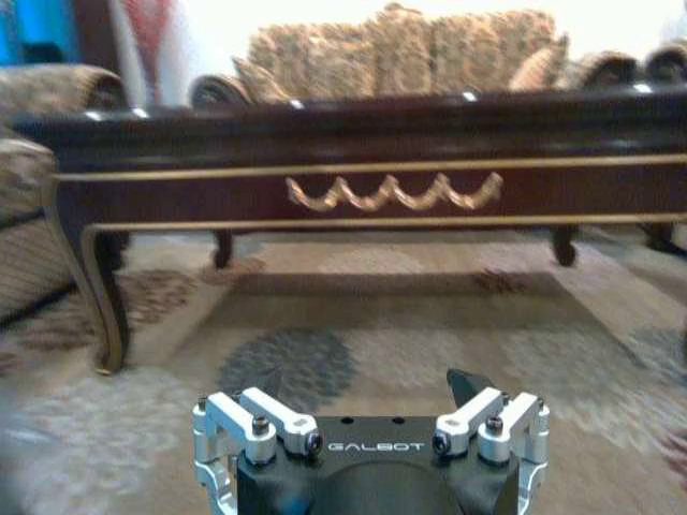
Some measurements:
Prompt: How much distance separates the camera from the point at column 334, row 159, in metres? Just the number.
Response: 0.754

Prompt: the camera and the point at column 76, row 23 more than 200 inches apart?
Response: No

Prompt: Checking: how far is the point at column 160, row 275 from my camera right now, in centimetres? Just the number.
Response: 151.8

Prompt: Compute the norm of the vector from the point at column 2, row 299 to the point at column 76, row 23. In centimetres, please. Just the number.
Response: 200.7

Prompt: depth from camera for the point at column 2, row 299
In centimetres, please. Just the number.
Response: 110.9

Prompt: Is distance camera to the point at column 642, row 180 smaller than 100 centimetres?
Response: Yes

